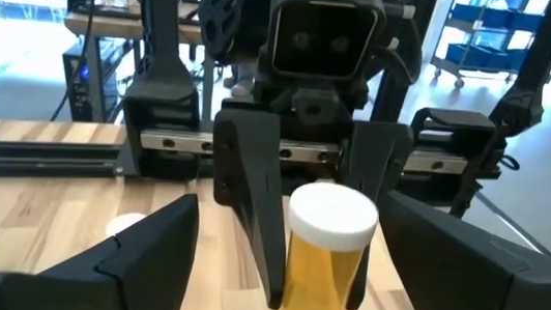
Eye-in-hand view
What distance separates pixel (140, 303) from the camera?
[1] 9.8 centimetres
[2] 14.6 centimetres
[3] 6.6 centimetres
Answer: 3
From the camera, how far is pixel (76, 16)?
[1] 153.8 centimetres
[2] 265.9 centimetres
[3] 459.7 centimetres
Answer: 1
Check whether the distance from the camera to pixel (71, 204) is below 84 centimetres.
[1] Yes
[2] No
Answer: 1
